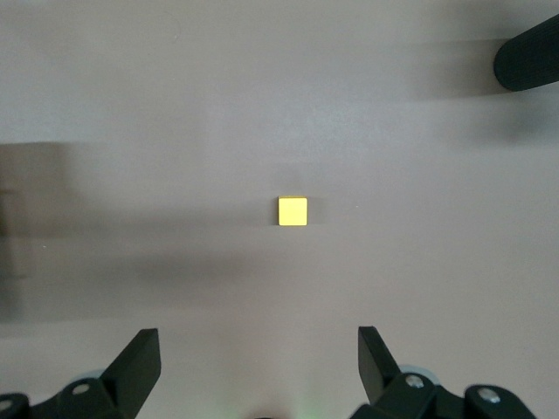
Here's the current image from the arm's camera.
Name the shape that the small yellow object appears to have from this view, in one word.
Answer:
Square
In this photo, does pixel (460, 123) lie less than 400 millimetres from the point the shot was taken from?
Answer:
no
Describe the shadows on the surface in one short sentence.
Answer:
Soft, blurry shadows fall on the left side and near the upper right.
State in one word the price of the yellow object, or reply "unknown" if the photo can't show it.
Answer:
Unknown
